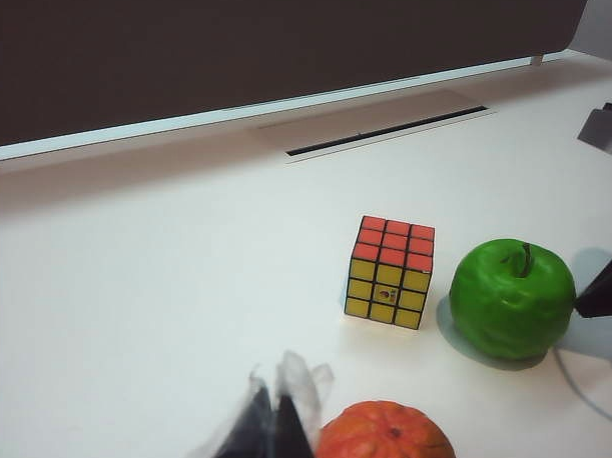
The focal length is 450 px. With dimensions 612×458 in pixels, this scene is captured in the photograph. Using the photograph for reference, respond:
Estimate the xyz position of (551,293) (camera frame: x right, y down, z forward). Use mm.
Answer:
(155, 41, 286)

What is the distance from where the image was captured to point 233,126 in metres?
0.627

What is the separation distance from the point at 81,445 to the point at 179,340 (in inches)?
3.36

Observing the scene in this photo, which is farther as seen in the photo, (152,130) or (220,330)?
(152,130)

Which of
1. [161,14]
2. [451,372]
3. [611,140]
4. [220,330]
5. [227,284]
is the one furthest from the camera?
[161,14]

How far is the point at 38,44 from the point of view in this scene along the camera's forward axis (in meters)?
0.468

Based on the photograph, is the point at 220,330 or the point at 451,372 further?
the point at 220,330

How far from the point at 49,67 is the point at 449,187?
0.451m

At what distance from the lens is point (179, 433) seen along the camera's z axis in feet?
0.881

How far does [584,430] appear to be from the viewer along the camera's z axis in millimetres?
278

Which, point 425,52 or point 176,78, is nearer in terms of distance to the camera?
point 176,78

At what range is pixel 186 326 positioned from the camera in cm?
33.5

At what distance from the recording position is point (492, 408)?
0.288m

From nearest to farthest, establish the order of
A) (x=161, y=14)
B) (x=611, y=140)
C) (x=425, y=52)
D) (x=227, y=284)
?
(x=611, y=140) → (x=227, y=284) → (x=161, y=14) → (x=425, y=52)

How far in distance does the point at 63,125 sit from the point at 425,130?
0.460 metres

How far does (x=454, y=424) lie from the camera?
0.278 meters

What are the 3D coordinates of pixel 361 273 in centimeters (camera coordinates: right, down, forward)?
(3.9, 3.2, 32.2)

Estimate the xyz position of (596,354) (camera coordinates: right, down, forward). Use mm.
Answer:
(210, 91, 326)

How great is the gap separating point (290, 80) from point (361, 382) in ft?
1.557

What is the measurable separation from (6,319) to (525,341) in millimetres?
360

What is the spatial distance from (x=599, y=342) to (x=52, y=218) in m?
0.477

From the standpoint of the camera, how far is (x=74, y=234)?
417 mm

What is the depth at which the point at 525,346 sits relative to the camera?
0.973 feet
